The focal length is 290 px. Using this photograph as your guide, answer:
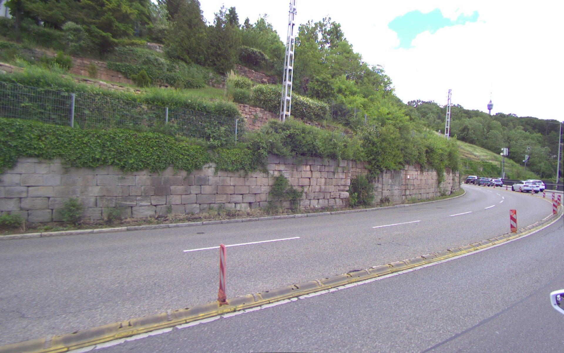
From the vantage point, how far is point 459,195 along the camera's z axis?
81.8 ft

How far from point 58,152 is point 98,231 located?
232 centimetres

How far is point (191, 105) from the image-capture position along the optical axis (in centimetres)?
1034

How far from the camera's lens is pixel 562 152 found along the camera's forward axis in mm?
54444

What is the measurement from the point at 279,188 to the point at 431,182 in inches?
575

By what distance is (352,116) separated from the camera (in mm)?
18495

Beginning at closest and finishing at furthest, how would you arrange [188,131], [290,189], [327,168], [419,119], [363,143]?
[188,131]
[290,189]
[327,168]
[363,143]
[419,119]

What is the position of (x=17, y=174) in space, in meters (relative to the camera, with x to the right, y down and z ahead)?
(-6.87, -0.11, 7.46)

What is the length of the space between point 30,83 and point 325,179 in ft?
34.8

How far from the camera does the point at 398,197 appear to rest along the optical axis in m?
17.2

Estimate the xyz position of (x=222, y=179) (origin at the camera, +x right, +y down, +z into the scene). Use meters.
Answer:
(-2.20, 0.03, 10.37)

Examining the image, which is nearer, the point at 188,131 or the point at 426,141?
the point at 188,131

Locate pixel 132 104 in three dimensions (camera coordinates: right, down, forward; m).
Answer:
(-4.96, -2.32, 9.45)

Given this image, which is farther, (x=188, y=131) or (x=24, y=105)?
(x=188, y=131)

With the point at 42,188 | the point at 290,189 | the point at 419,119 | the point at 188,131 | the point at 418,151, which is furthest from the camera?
the point at 419,119

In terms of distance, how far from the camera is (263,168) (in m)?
11.3

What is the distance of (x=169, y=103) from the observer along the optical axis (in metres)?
9.87

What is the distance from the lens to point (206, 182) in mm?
10054

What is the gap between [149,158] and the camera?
8.98 metres

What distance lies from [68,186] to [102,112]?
2.41 metres

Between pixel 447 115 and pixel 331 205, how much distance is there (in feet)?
65.1

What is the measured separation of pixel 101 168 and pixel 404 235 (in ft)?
28.9

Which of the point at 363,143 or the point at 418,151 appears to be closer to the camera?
the point at 363,143
